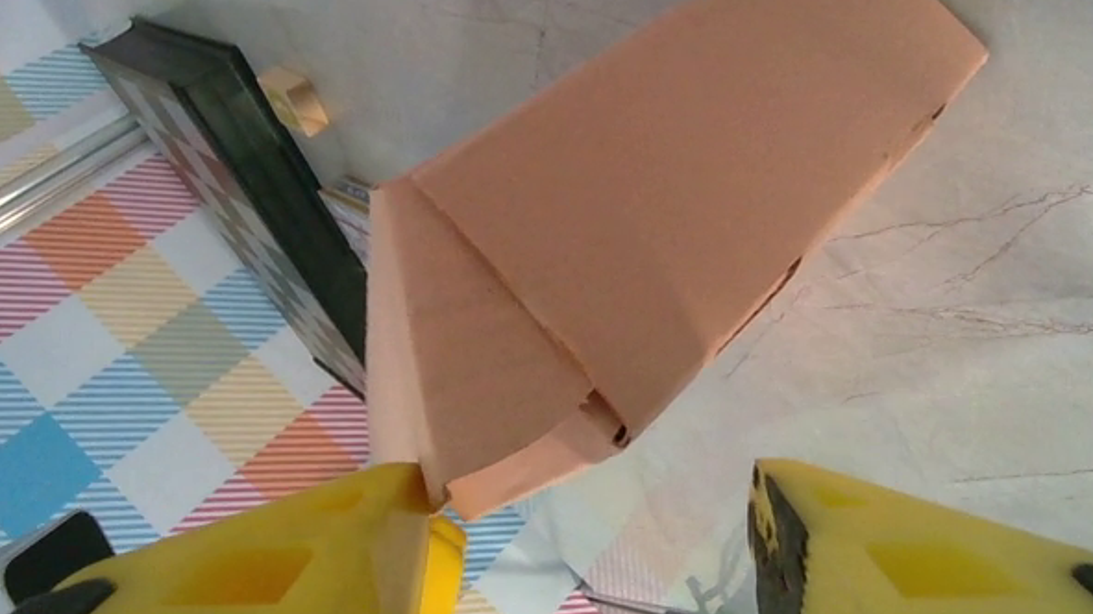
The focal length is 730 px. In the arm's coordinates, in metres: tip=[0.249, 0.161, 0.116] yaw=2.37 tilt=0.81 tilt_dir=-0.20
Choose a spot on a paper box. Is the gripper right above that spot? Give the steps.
Paper box: pixel (566, 265)
Where the gripper would land: (939, 87)
Gap right in the picture ≈ -0.017 m
Gap up in the picture ≈ 0.019 m (measured in the arm's xy plane; from this camera angle, the point appears below the landing spot)
Picture right, in the arm's axes = (cos(yaw), sin(yaw)) = (cos(2.37), sin(2.37)) = (-0.717, 0.697)
Picture up, in the arm's axes = (-sin(yaw), cos(yaw)) = (-0.697, -0.717)
Move = gap right × picture right + gap up × picture up = -0.017 × (-0.717, 0.697) + 0.019 × (-0.697, -0.717) = (-0.001, -0.025) m
Goal = tip + move = (0.249, 0.161) + (-0.001, -0.025) = (0.248, 0.136) m
Distance to move = √((-0.001)² + (-0.025)²) = 0.025 m
Lined up (within 0.02 m)? 0.025 ≥ 0.02, so no
